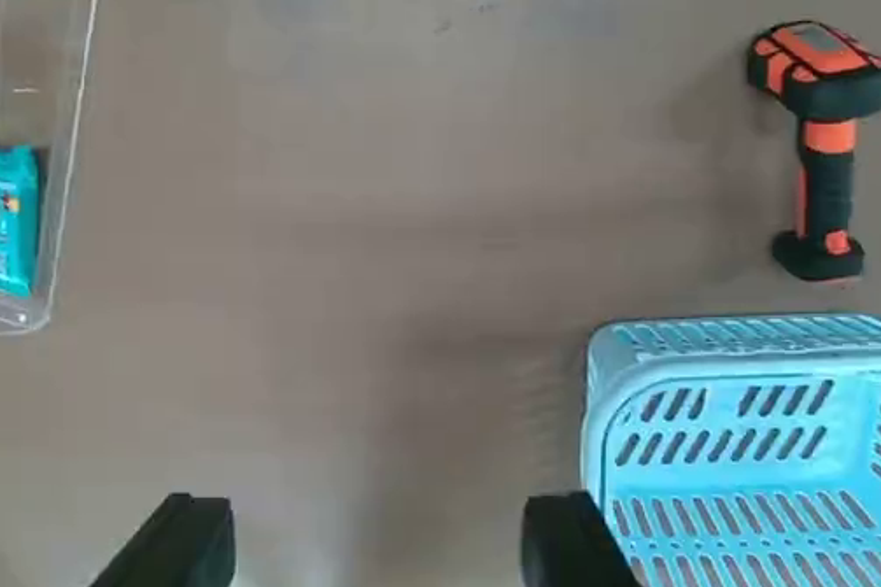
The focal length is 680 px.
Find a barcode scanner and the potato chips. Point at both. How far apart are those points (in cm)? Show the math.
Barcode scanner: at (817, 121), depth: about 47.7 cm
Potato chips: at (0, 219), depth: about 55.7 cm
Gap across the image: about 63.2 cm
Depth gap = 55.7 - 47.7 = 8.0 cm
Total distance = sqrt(gap across the image^2 + depth gap^2) = sqrt(63.2^2 + 8.0^2) = 63.7 cm
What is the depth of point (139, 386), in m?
0.640
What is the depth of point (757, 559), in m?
0.556
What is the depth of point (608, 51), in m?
0.540
